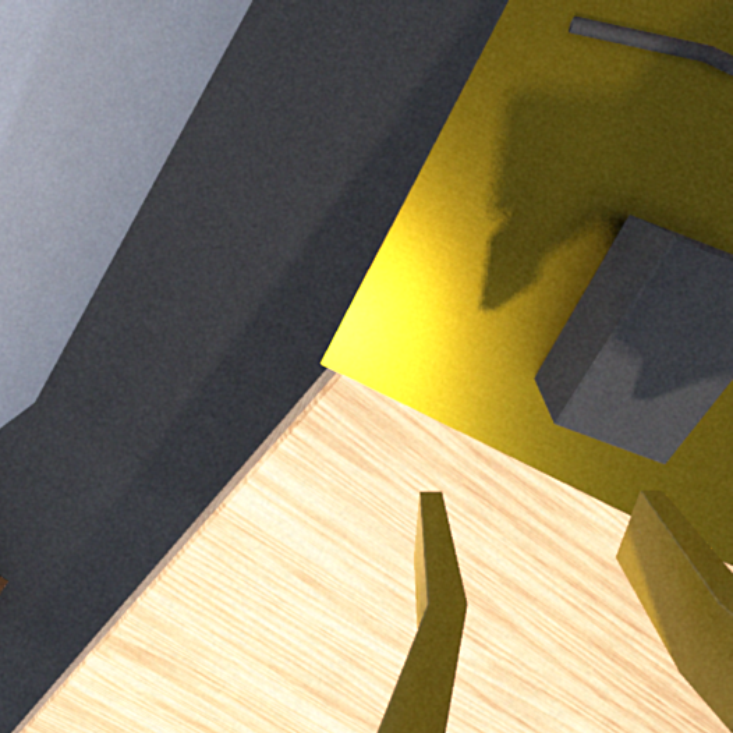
how much do we translate the arm in the plane perpendicular to the gripper's axis to target the box located at (644, 343)
Measure in mm. Digits only. Positive means right and up.
=> [+42, +21]
From the tips of the fingers, how far is it to pixel (357, 396), in mm? Digits only.
=> 100
For alignment with pixel (698, 261), what lateral step should the arm take, in mm? Digits only. Positive means right.
=> +49
I'm the arm. In my wrist camera, how far is pixel (336, 723) above or below where I'm pointing, in mm? Digits only. Positive means up.
=> -237
